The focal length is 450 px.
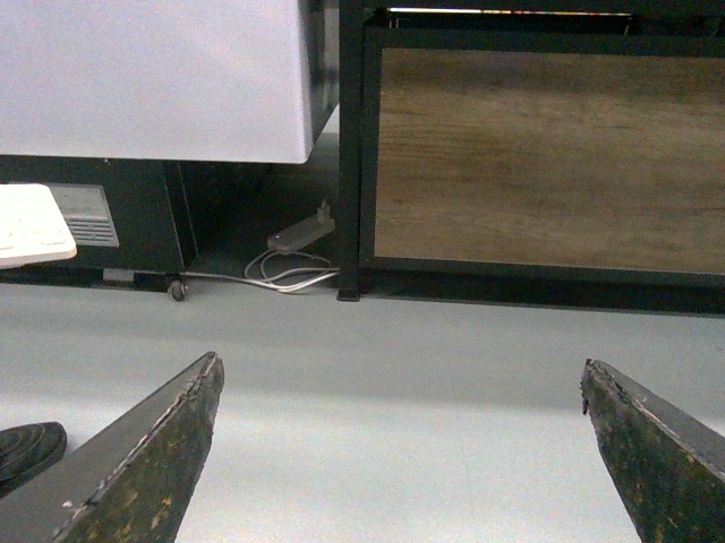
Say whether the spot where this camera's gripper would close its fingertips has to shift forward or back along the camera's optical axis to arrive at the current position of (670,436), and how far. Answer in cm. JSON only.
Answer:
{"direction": "back", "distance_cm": 2.8}

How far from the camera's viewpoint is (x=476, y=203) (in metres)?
0.873

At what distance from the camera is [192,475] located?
0.086m

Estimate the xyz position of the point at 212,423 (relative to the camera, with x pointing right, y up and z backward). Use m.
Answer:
(-0.031, -0.031, -0.094)

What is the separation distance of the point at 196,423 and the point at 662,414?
0.276 feet

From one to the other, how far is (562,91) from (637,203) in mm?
272

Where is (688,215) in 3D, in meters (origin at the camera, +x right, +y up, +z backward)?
(0.629, 0.118, -0.863)

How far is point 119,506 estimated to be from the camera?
2.53 inches

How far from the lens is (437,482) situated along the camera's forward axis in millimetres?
688

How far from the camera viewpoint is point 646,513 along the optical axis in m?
0.080

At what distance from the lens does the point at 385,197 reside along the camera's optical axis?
2.886ft

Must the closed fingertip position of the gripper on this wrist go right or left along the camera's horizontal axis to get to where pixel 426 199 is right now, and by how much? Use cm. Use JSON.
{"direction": "right", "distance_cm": 11.7}

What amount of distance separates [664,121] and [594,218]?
0.651 feet

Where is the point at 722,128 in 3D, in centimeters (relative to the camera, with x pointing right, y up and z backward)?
(62.3, 25.7, -77.5)

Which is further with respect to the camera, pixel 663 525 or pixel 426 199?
pixel 426 199

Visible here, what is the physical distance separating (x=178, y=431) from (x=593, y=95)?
86.7 cm

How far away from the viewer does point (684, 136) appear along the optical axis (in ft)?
2.579

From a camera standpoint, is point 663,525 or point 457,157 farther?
point 457,157

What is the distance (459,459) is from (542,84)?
63.7 cm

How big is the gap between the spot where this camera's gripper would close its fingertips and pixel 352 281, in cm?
88.8

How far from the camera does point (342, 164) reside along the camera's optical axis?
2.807 feet

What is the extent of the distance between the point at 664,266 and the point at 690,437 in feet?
3.377

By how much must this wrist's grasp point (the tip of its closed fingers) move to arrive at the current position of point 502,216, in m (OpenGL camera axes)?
(0.266, 0.139, -0.782)

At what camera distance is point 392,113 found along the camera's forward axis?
79.9cm
